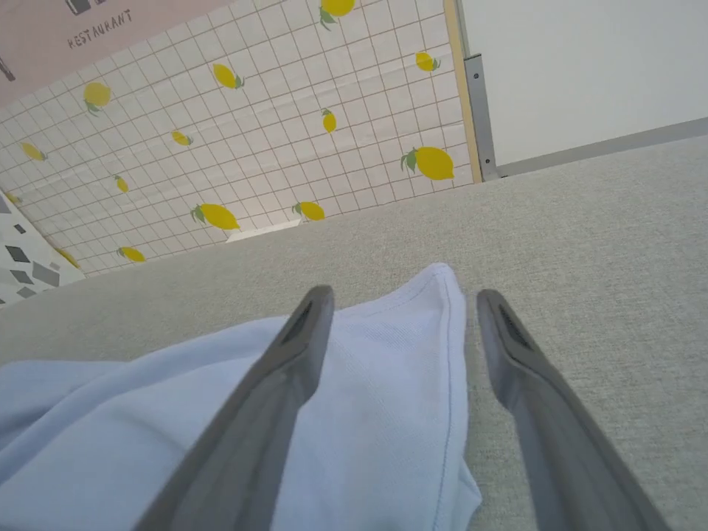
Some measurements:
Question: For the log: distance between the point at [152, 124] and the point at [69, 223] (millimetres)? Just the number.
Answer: 466

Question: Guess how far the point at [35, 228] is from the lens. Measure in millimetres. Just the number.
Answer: 1135

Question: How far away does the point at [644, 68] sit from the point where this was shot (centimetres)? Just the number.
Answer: 76.5

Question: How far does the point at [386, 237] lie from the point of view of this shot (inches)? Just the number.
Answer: 12.3

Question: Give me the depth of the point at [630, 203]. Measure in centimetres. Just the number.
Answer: 24.7

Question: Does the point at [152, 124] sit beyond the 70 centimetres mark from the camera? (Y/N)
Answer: Y.

